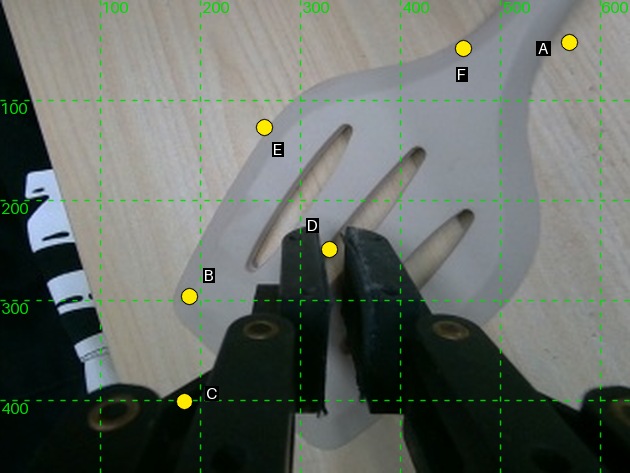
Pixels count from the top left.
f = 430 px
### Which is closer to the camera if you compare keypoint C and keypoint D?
keypoint C

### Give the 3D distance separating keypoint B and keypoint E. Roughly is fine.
~6 cm

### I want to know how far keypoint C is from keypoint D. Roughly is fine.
~5 cm

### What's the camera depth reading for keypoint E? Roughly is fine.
~13 cm

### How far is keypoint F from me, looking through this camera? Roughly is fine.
~12 cm

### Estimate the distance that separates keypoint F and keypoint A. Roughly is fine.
~3 cm

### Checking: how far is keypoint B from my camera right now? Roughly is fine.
~13 cm

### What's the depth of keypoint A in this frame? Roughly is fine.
~11 cm

